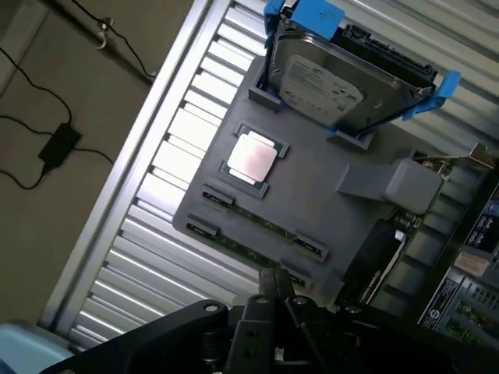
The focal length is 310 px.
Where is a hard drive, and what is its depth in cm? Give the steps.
Location: (348, 82)
Endpoints: (273, 39), (404, 110)
Size in pixels = √((404 - 273)² + (110 - 39)²) = 149 px
True size ≈ 10.0 cm
Depth = focal length · true size / size in pixels = 310 · 10.0 / 149 = 20.8 cm
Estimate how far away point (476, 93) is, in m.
0.328
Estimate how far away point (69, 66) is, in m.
1.172
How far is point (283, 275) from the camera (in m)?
0.144
